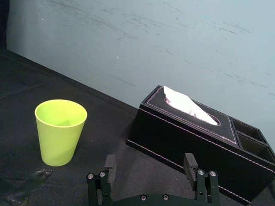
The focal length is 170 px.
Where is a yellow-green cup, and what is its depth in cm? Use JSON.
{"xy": [60, 131], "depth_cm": 20.4}
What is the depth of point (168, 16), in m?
0.58
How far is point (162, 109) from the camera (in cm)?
29.1
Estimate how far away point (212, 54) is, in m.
0.58
